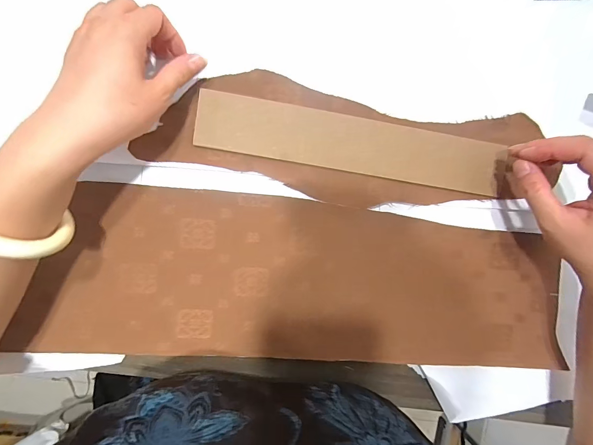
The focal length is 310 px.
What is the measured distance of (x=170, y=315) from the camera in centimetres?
30.7

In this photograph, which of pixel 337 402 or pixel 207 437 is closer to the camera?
pixel 207 437

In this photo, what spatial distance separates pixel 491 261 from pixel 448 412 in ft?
0.56

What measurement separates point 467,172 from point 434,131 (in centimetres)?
5.6

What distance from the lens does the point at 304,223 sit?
1.024 feet

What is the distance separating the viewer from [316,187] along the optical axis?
30.7 cm

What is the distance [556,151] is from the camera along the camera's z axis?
0.825 ft

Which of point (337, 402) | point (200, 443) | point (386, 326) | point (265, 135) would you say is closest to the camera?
point (200, 443)

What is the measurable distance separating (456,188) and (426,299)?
0.12 m

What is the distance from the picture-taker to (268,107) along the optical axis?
0.29 m

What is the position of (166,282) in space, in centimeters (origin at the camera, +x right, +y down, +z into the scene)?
(-12.9, 5.9, 30.5)

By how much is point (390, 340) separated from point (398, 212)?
0.14 metres

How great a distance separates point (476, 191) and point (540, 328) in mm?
178

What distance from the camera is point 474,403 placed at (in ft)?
1.12

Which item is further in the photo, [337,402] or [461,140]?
[461,140]

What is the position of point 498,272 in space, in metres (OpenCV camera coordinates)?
(0.223, 0.055, 0.340)

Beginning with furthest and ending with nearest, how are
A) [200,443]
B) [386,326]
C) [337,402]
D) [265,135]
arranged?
1. [386,326]
2. [265,135]
3. [337,402]
4. [200,443]

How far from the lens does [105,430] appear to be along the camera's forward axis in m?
0.20

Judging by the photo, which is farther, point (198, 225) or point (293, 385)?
point (198, 225)

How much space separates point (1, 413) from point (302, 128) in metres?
1.40

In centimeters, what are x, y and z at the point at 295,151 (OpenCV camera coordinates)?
(-0.1, -6.9, 30.2)

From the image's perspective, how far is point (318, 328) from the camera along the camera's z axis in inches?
12.72

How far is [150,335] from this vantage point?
0.30 meters
